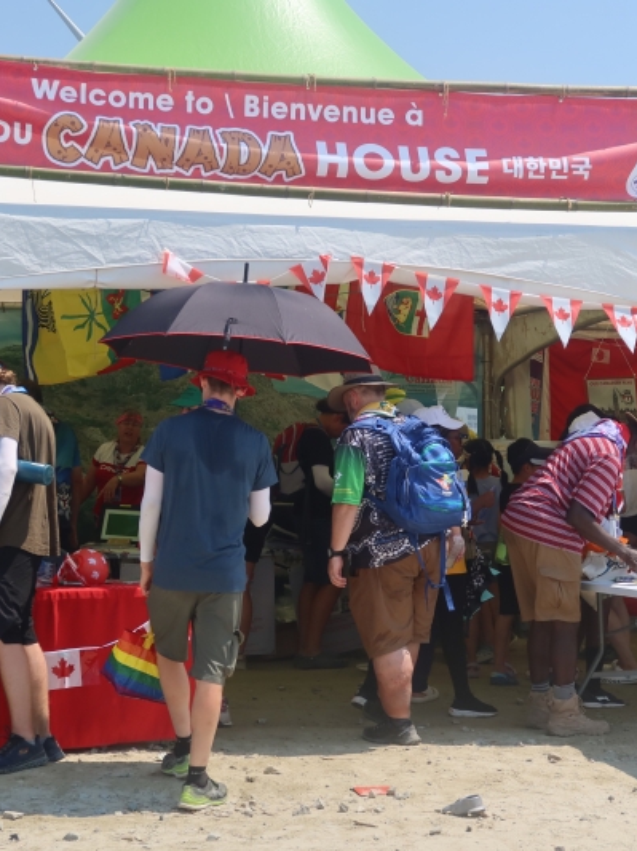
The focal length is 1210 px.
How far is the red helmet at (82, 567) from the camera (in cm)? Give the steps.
Opposite edges: (57, 573), (109, 573)
Actual span: about 22.8 cm
Apparent span = 109 - 57 = 52 px
Depth = focal length * actual span / apparent span = 1210 * 22.8 / 52 = 530.5 cm
